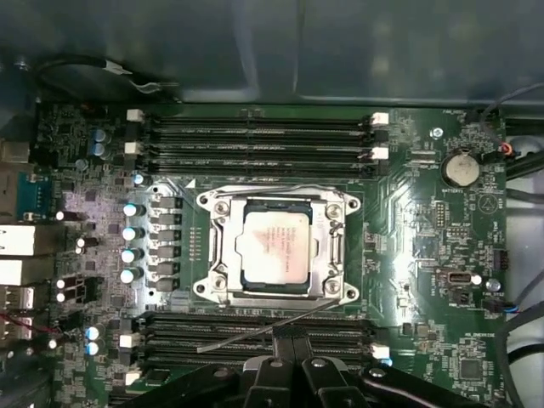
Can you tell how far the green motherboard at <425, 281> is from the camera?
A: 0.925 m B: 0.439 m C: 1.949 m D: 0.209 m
D

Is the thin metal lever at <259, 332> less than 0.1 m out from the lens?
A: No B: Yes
A

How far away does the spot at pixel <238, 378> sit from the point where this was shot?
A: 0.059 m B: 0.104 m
B

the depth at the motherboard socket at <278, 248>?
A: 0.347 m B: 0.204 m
B

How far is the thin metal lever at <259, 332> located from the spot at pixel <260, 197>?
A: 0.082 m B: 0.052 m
A

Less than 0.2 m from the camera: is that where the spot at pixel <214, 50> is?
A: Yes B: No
A

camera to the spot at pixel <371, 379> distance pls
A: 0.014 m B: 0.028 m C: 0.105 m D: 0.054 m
C

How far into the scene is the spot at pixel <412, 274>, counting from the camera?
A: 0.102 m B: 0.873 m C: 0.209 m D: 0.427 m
C

